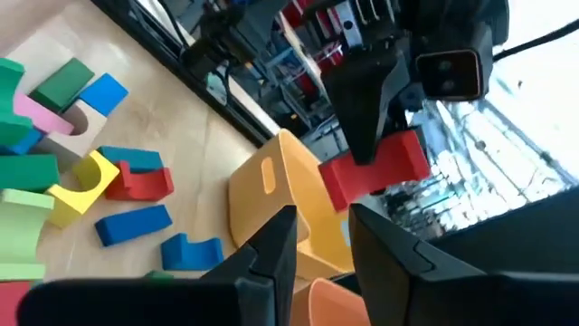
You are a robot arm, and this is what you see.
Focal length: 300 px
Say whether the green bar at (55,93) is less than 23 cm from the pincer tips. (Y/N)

N

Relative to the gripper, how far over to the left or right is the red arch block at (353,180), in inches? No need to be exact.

1 in to the right

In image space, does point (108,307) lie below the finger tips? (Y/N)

Y

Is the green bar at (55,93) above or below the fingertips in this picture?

above

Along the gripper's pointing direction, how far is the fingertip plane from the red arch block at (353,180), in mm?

76 mm

